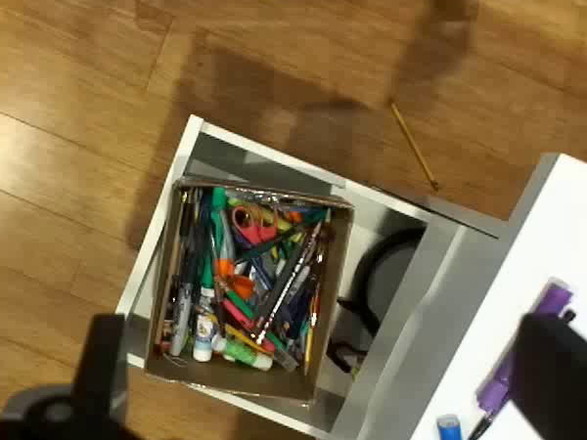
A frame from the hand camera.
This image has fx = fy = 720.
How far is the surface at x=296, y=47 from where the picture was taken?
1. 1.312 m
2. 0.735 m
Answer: 1
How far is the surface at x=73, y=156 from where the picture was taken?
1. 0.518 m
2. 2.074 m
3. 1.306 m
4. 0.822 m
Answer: 3
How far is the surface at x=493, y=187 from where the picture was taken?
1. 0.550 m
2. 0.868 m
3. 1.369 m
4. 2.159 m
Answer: 3
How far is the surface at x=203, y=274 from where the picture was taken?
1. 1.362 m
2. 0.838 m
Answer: 2
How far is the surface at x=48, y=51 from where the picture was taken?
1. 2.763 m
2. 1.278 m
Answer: 2
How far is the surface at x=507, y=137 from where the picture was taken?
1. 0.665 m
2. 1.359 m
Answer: 2
